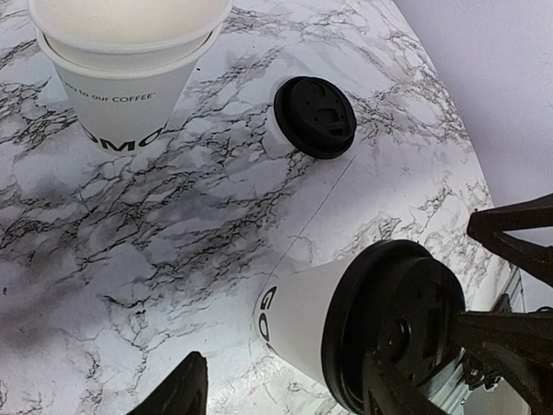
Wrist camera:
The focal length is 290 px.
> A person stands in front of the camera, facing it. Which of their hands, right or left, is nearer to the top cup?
right
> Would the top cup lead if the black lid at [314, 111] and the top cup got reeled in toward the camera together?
yes
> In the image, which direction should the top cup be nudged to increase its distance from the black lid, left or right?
left
